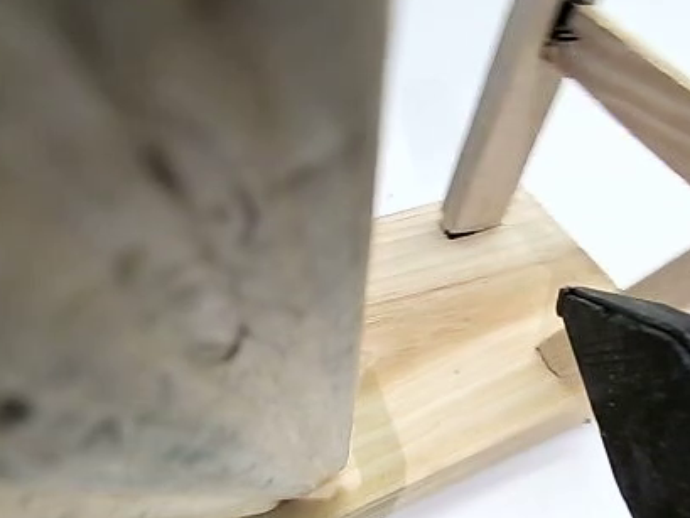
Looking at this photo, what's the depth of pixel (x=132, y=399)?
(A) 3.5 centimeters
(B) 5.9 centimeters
B
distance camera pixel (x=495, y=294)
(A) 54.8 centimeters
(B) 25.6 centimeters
B
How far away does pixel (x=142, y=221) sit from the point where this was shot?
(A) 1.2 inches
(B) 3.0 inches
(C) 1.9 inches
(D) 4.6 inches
C
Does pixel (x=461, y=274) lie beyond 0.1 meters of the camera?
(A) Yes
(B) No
A
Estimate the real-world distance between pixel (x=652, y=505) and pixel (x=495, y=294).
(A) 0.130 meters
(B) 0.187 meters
B
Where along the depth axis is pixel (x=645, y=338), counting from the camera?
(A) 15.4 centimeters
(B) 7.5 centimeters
B
